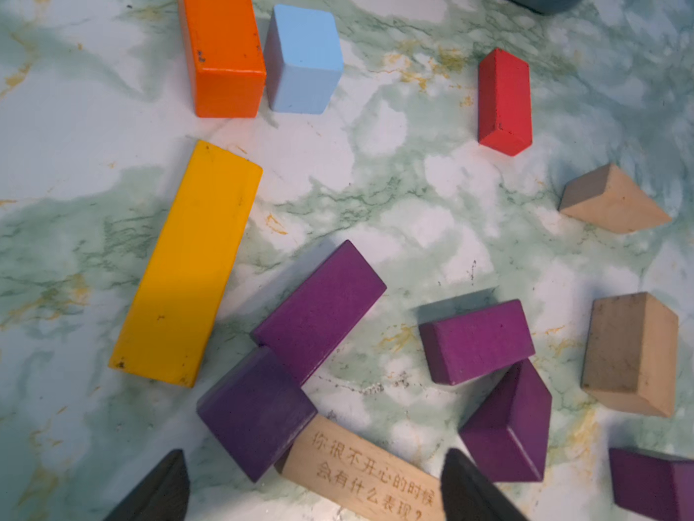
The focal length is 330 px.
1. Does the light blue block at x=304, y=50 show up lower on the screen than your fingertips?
No.
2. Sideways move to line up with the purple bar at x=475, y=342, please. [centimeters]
Right by 8.4 centimeters.
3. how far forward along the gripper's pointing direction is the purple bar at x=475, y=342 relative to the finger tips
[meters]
Approximately 0.074 meters.
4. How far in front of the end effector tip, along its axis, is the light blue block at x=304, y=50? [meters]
Approximately 0.114 meters.
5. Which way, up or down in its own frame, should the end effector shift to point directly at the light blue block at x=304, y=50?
Up.
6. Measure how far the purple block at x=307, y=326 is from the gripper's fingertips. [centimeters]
Approximately 5.6 centimeters.
